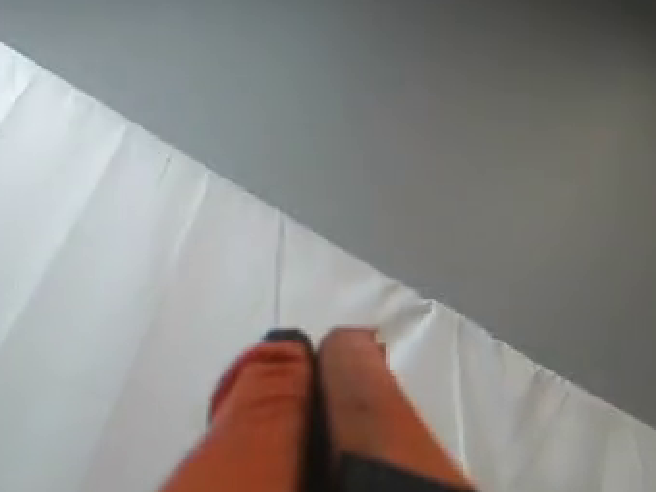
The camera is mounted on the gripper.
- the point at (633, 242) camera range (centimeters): 121.3
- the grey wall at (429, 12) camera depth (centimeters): 123.3
